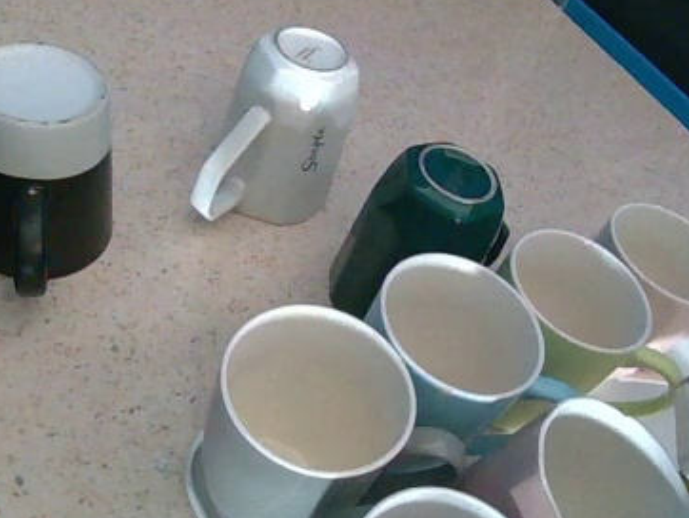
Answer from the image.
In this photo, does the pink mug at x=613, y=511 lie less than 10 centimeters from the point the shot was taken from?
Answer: no
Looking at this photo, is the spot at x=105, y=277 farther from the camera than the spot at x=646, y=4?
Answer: no
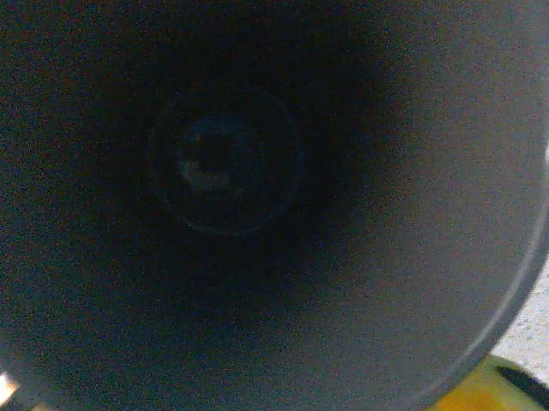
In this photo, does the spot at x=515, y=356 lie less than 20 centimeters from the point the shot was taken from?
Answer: no
